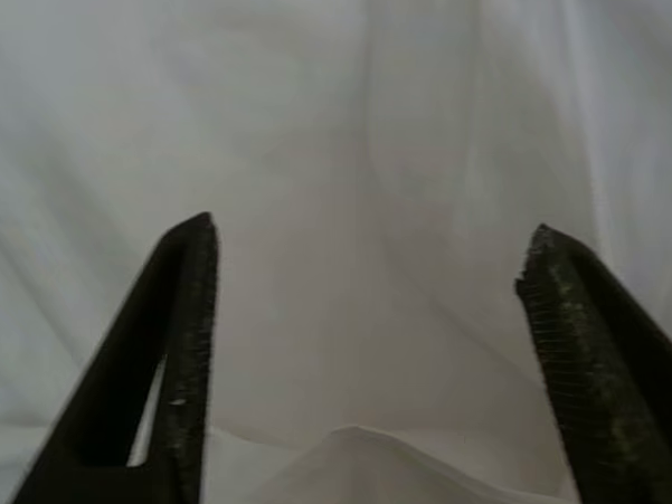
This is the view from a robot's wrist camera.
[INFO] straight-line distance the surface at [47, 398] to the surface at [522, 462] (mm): 140
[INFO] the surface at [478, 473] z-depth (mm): 183
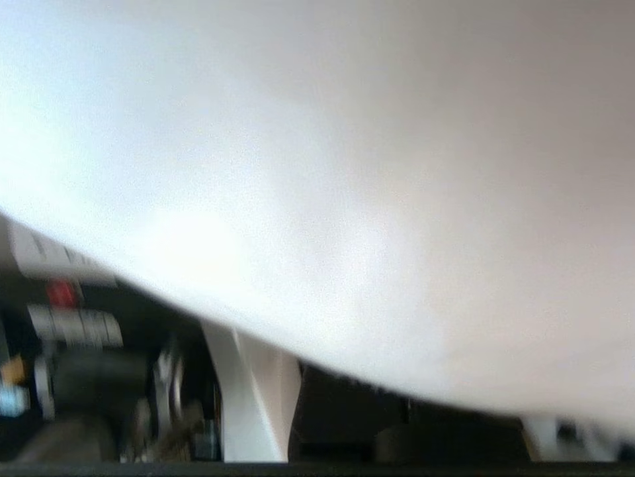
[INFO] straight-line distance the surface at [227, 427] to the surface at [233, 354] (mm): 93
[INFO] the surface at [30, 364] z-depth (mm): 568
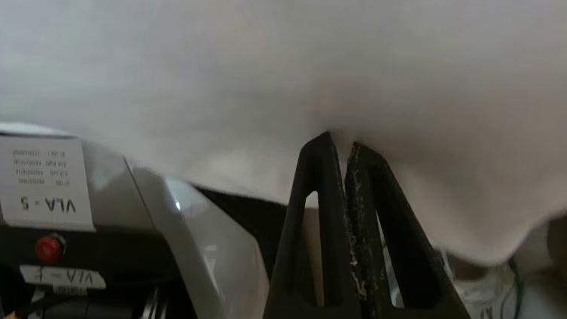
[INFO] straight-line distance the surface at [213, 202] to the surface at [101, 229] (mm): 131
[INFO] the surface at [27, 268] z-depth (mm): 578
